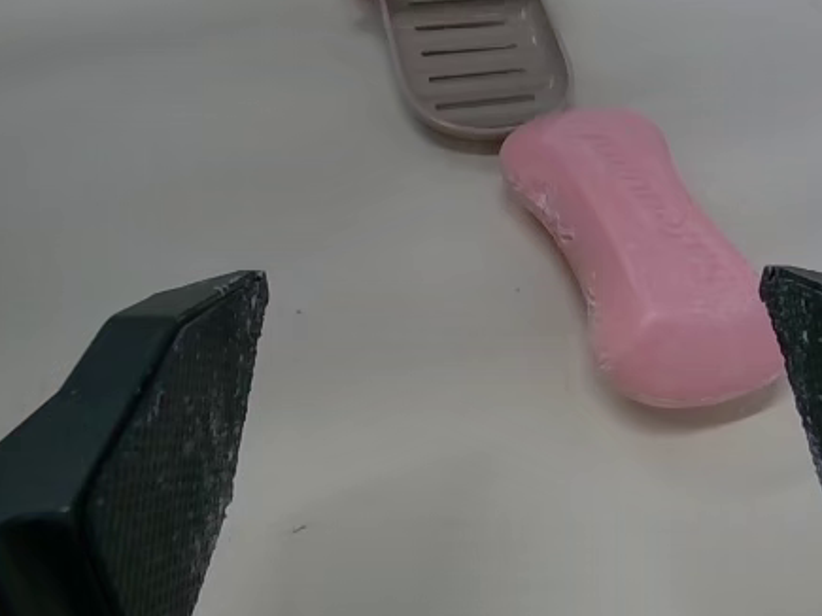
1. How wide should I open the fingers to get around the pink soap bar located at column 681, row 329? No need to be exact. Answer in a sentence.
The pink soap bar located at column 681, row 329 has a width of 4 centimetres.
